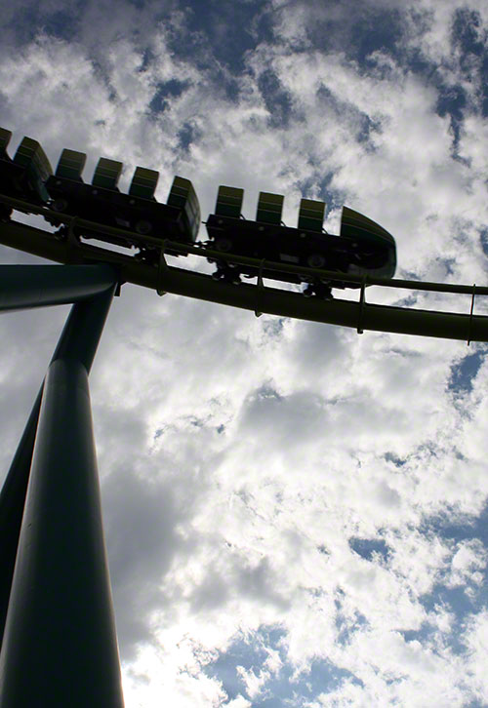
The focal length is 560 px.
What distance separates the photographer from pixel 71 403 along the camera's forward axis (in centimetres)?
617

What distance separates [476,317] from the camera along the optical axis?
938 centimetres

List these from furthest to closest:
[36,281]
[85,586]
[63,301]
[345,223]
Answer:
[345,223]
[63,301]
[36,281]
[85,586]

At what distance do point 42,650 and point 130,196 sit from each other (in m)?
9.48

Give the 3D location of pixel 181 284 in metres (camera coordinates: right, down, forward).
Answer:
(-1.14, -1.26, 10.18)

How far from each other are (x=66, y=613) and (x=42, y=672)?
402mm

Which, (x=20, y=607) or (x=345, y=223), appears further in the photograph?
(x=345, y=223)

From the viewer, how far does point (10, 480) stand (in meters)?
7.05

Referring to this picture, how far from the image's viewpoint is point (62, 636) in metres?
3.22

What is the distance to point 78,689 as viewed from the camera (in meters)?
2.97

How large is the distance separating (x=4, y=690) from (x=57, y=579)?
2.36 feet

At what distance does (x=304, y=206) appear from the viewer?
11445mm

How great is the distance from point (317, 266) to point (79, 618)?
8.75 meters

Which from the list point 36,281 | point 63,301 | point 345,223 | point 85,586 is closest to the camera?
point 85,586

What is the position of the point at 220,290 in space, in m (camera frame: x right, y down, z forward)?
(-0.44, -1.17, 10.24)

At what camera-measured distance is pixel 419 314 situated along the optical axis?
9516 mm

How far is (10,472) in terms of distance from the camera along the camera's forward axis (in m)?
7.18

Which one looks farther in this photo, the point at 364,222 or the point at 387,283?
the point at 364,222

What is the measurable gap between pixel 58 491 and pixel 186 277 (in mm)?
6275

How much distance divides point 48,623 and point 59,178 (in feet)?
32.6

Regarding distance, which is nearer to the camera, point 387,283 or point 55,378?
point 55,378

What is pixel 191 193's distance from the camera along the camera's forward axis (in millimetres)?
11578

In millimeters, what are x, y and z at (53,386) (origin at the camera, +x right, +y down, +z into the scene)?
(-2244, 385, 6605)
